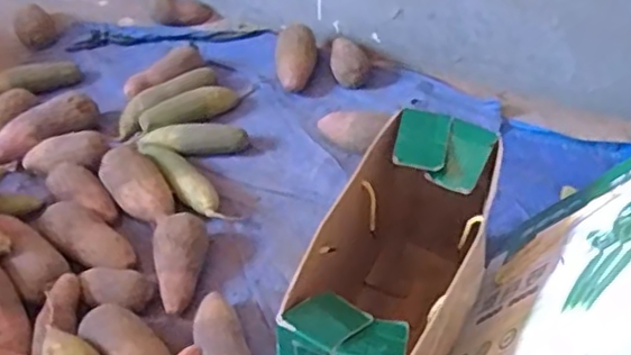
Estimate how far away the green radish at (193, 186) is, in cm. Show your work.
Edges: (138, 144), (237, 218)
True span ≈ 20.0 cm
Span in pixels = sqrt((237 - 138)^2 + (218 - 144)^2) = 124 px
Focal length ≈ 690 px
Distance = focal length * true span / span in pixels = 690 * 20.0 / 124 = 111.3 cm
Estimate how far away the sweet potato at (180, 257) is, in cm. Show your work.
Edges: (179, 212), (179, 315)
True span ≈ 14.7 cm
Span in pixels = 315 - 212 = 103 px
Distance = focal length * true span / span in pixels = 690 * 14.7 / 103 = 98.5 cm
